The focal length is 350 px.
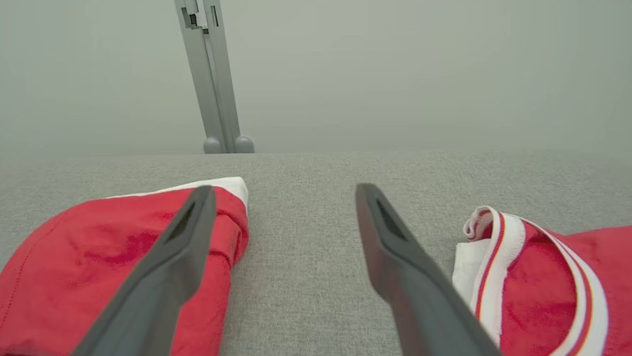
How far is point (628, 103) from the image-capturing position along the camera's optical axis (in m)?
0.702

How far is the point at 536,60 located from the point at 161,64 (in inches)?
27.19

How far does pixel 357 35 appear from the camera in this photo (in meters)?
0.628

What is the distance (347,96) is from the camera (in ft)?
2.273

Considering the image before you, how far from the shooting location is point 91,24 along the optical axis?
60.7 cm

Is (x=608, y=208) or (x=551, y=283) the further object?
(x=608, y=208)

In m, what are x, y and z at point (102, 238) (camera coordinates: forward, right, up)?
(0.232, -0.150, -0.043)

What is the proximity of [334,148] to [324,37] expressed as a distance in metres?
0.231

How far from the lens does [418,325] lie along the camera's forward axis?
2.76 inches

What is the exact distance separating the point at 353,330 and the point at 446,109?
1.885ft

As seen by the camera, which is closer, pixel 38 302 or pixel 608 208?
pixel 38 302

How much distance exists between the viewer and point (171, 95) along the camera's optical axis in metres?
0.690

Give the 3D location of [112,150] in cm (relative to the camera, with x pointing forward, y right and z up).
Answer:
(76.5, -47.4, 6.3)

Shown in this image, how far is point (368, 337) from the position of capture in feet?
0.758

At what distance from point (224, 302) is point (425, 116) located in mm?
603

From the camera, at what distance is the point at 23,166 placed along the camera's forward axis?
42.2 centimetres

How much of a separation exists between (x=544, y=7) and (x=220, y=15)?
54.7 cm

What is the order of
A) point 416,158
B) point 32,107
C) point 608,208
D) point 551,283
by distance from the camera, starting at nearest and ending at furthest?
point 551,283
point 608,208
point 416,158
point 32,107

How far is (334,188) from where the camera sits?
0.366 metres

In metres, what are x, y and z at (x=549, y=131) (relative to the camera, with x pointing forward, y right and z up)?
(0.734, 0.451, 0.091)

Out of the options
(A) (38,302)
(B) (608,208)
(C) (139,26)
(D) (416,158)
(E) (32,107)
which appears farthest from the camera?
(E) (32,107)

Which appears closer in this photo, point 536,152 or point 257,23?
point 536,152

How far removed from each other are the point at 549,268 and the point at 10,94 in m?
0.967
